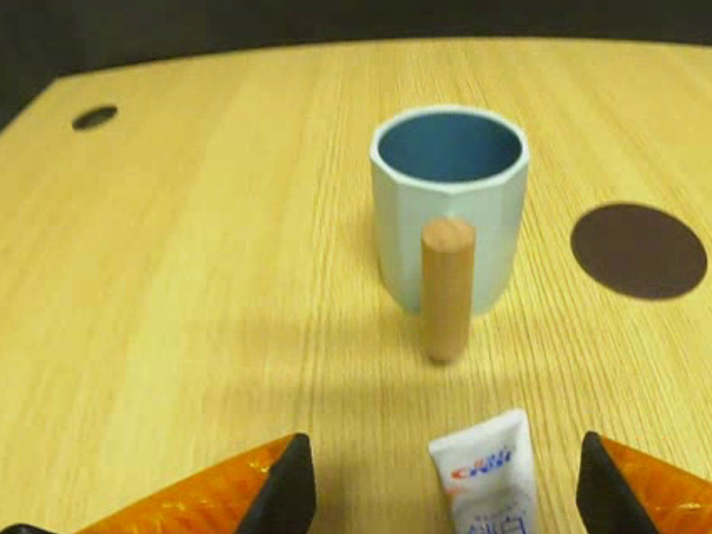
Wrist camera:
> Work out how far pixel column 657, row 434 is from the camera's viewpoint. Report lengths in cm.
~22 cm.
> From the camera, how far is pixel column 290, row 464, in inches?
~5 in.
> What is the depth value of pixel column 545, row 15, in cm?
~54 cm.
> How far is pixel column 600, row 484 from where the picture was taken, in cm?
~12 cm.
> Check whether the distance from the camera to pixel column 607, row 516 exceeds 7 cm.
Yes.
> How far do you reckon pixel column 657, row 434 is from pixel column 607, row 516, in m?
~0.14 m.
